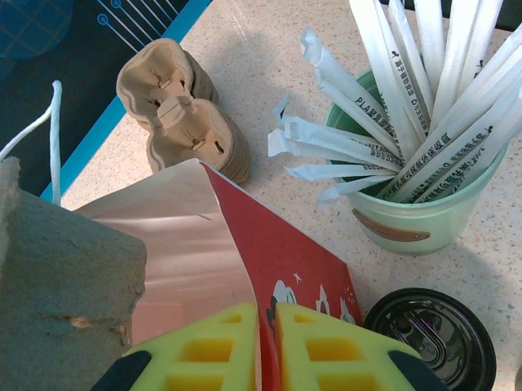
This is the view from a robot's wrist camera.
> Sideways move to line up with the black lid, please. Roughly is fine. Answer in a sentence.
The lateral shift required before the jaws line up with the black lid is 128 millimetres to the right.
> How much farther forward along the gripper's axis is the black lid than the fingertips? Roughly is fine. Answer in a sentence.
Looking down the gripper's axis, the fingertips are behind the black lid by 114 millimetres.
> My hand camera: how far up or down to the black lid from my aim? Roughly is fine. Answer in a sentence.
The gripper's vertical error to the black lid, expressed in its own frame, is 124 millimetres down.
